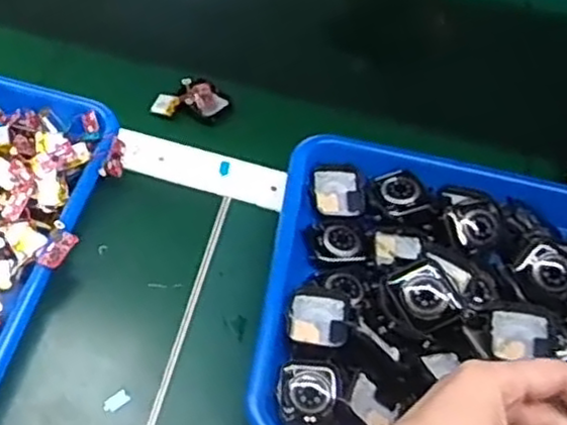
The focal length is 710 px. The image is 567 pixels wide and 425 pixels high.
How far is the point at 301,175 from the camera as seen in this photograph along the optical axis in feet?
1.703

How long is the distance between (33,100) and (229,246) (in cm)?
19.5

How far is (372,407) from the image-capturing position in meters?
0.436

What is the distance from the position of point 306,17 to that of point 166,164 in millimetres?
653

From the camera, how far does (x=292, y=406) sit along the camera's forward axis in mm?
426

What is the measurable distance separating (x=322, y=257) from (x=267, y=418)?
131 millimetres

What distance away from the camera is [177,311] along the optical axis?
18.78 inches

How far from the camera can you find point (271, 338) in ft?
1.438

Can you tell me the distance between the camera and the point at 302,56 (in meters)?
1.184

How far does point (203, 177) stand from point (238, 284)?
9.7 cm

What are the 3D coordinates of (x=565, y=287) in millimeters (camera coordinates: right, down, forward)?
(165, 48, 498)

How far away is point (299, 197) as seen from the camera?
50.7 centimetres

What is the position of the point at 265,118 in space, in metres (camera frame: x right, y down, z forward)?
(-0.021, -0.080, 0.625)

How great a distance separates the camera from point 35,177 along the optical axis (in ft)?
1.581

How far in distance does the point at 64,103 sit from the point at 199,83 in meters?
0.123

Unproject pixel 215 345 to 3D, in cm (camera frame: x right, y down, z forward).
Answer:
(-4.7, 8.9, 46.9)

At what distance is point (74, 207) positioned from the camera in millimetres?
470
